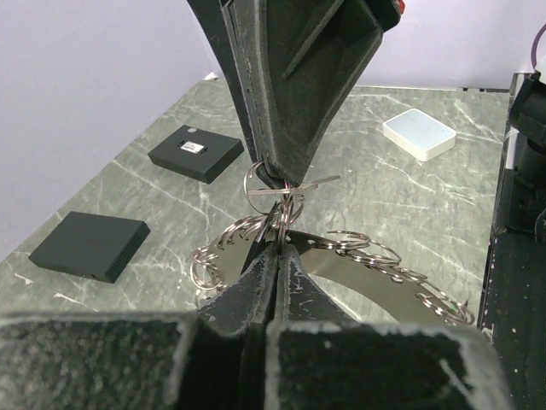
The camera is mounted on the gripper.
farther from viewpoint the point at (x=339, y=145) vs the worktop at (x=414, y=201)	the point at (x=339, y=145)
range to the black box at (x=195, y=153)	680 millimeters
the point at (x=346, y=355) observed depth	31 millimeters
